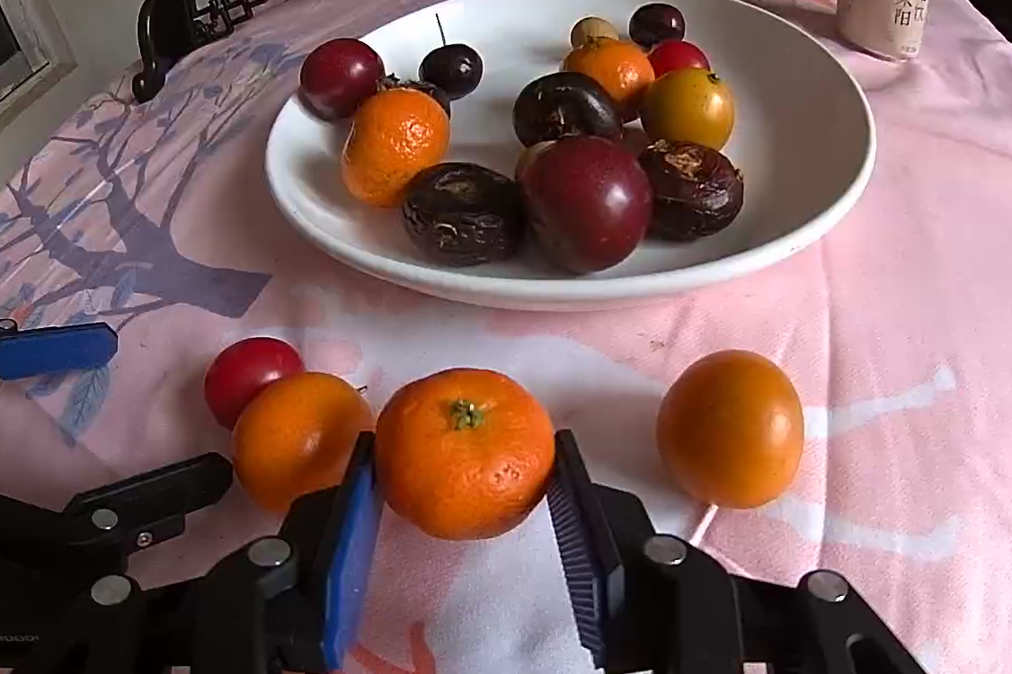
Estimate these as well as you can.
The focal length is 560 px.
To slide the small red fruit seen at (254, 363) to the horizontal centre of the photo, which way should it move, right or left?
right
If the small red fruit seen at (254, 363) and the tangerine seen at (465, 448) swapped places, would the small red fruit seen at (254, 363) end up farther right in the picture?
yes
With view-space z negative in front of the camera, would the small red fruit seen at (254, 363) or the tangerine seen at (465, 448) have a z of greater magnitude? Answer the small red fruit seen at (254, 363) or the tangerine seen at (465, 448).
the small red fruit
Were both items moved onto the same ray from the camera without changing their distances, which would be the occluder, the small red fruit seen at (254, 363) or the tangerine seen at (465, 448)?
the tangerine
